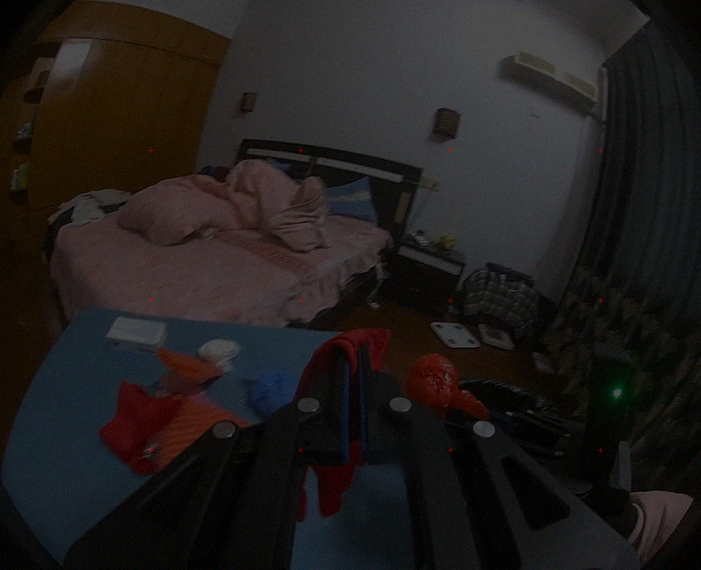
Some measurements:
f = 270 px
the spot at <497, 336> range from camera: 1.8 metres
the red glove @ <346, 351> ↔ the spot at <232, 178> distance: 1.5 metres
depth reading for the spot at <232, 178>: 1.3 metres
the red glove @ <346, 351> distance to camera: 0.1 metres
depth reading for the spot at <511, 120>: 1.6 metres
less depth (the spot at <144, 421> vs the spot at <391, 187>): the spot at <144, 421>
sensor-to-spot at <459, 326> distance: 1.9 metres
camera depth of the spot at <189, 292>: 0.6 metres
